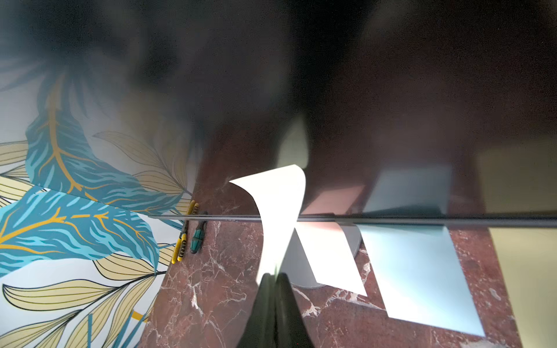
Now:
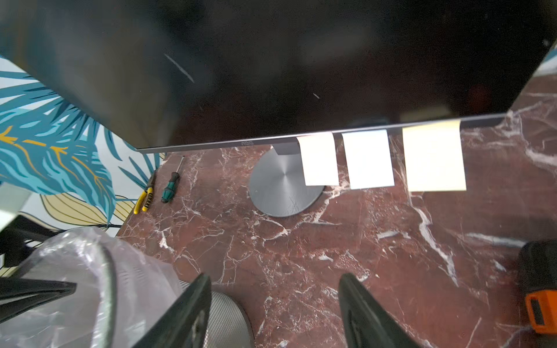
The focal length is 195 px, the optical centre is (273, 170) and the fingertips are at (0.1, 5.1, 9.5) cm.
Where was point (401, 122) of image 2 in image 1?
[485, 215]
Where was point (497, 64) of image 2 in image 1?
out of view
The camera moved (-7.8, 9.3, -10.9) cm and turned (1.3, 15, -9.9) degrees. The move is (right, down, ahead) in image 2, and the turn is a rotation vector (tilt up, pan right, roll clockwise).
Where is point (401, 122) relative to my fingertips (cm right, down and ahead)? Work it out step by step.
Same point in image 1: (485, 215)
Lens distortion: small
With the camera's turn undone = (485, 215) rotated by (-1.3, -15, 9.9) degrees = (389, 236)
Shift in y = 236 - 122 = 114 px
Pixels from centre = 236 - 170 = 66 px
Depth = (focal length × move down - pixels from centre × move ahead) / shift = (195 × 9.3 - 66 × (-10.9)) / 114 = (1813.5 - (-719.4)) / 114 = 2532.9 / 114 = 22.2 cm
Right of the camera ≈ 14.6 cm
Down from the camera ≈ -5.1 cm
Offset = (right, down, depth) - fingertips = (14.6, -5.1, 22.2) - (0.1, 5.1, 9.5) = (14.5, -10.2, 12.7) cm
Would the fingertips close on that exact spot? no
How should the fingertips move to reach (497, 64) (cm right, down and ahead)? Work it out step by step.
Same point in image 1: out of view, so can't triangulate
Depth ≈ 16.0 cm
Right of the camera ≈ 18.4 cm
Down from the camera ≈ -8.2 cm
Offset = (right, down, depth) - fingertips = (18.4, -8.2, 16.0) - (0.1, 5.1, 9.5) = (18.3, -13.3, 6.5) cm
Would the fingertips close on that exact spot? no
